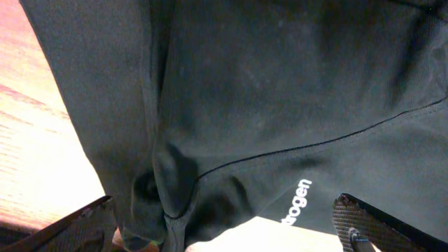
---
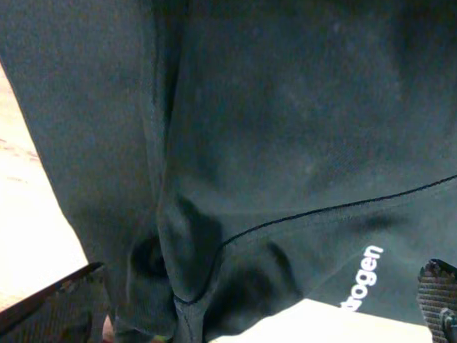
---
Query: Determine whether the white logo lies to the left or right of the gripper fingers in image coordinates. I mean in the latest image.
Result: right
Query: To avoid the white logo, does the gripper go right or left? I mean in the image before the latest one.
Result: left
